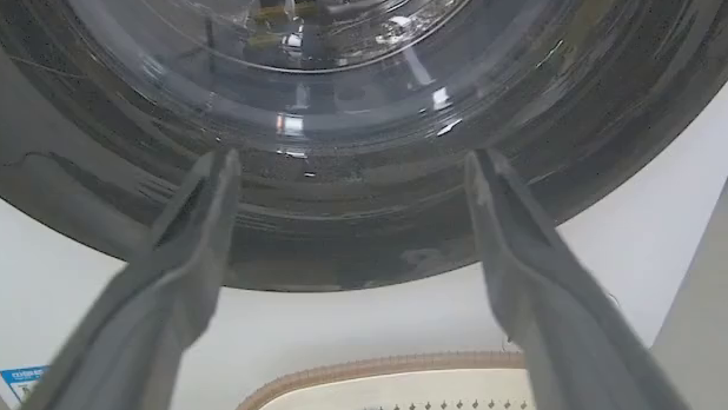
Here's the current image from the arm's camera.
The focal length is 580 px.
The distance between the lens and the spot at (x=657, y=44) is 32 cm.
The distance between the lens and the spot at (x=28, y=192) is 33 cm.
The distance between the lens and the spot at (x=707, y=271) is 72 cm.
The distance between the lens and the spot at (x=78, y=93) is 32 cm.
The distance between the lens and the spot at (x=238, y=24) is 36 cm.
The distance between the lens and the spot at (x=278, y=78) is 38 cm.
